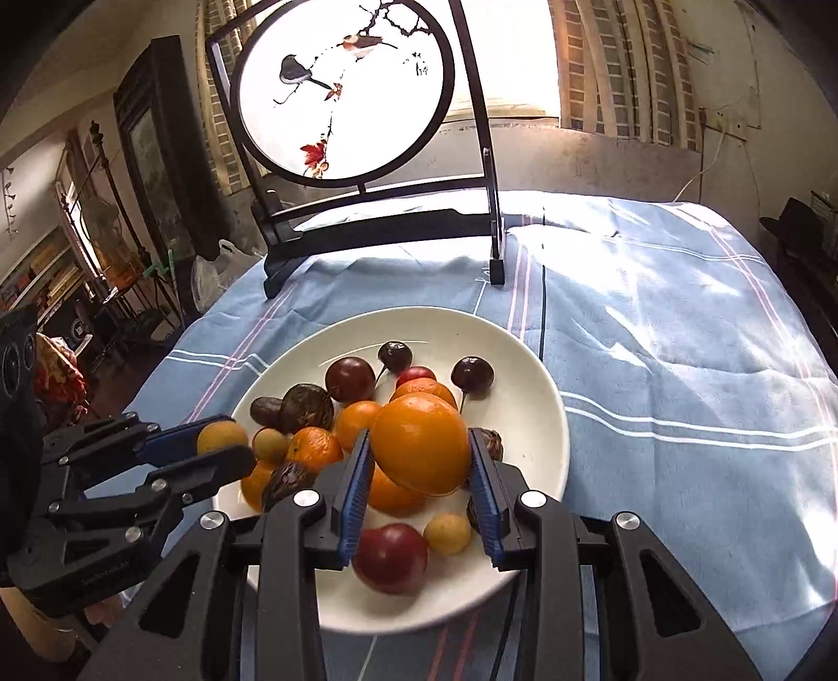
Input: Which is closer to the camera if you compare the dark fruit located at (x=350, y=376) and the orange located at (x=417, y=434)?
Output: The orange.
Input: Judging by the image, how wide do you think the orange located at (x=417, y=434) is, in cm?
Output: 3.3 centimetres.
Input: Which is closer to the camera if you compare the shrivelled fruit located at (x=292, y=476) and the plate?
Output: The shrivelled fruit.
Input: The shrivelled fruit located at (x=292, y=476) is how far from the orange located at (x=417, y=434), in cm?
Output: 10.4 centimetres.
